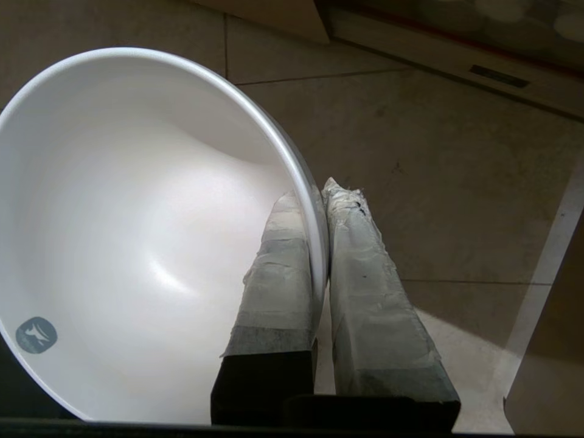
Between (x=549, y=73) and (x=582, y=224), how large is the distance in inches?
7.91

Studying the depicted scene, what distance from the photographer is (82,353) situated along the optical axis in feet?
0.467

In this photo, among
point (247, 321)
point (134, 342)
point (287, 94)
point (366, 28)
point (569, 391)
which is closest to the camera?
point (247, 321)

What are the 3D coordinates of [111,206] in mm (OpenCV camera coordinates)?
(-74, -5, 157)

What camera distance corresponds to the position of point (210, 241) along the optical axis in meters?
0.164

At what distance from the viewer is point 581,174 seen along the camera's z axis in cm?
56.9

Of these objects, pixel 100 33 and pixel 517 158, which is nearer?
pixel 517 158

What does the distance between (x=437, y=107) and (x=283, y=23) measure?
266 millimetres

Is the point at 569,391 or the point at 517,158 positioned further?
the point at 517,158

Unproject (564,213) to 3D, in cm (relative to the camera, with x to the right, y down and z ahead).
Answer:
(39.9, -0.8, 57.7)

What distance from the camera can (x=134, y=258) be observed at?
0.164 metres

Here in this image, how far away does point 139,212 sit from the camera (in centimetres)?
16.2

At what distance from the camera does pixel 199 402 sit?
0.136 meters

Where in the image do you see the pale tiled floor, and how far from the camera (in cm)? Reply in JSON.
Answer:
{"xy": [441, 182], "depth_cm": 61.5}

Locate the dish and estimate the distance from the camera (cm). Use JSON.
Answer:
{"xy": [125, 243], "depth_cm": 16.2}

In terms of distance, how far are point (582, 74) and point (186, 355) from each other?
545 mm

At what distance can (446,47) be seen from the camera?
0.507m

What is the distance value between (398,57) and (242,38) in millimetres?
268

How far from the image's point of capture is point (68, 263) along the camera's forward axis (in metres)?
0.150
